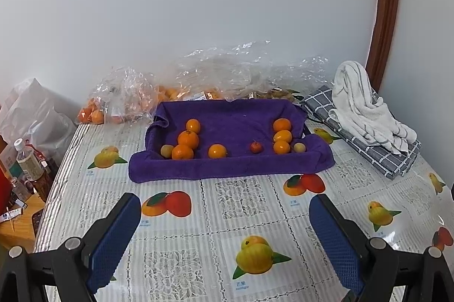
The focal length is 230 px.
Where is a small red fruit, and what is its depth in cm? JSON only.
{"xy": [256, 146], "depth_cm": 45.0}
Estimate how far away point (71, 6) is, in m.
0.447
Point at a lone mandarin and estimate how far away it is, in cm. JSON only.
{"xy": [217, 150], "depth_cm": 42.2}
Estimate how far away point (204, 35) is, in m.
0.580
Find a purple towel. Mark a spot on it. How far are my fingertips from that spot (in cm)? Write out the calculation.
Where the fingertips would meet: at (224, 193), depth: about 13.1 cm
Purple towel: at (229, 166), depth: about 39.8 cm
Ahead = object depth - fingertip depth = 39.8 - 13.1 = 26.7 cm
Right of the fingertips: about 0.7 cm
Down from the fingertips: about 2.2 cm
Total distance = sqrt(ahead^2 + right^2 + down^2) = sqrt(26.7^2 + 0.7^2 + 2.2^2) = 26.8 cm
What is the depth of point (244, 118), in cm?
55.5
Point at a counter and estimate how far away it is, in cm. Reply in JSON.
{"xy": [191, 276], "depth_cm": 25.9}
